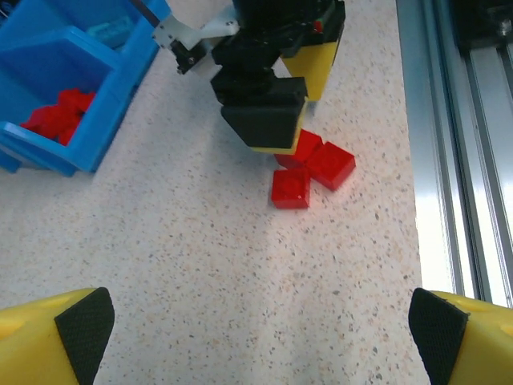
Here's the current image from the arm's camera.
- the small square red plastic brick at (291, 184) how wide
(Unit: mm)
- 33 millimeters
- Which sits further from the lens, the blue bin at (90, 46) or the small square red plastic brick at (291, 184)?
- the blue bin
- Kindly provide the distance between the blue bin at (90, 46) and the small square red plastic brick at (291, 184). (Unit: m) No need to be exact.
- 0.33 meters
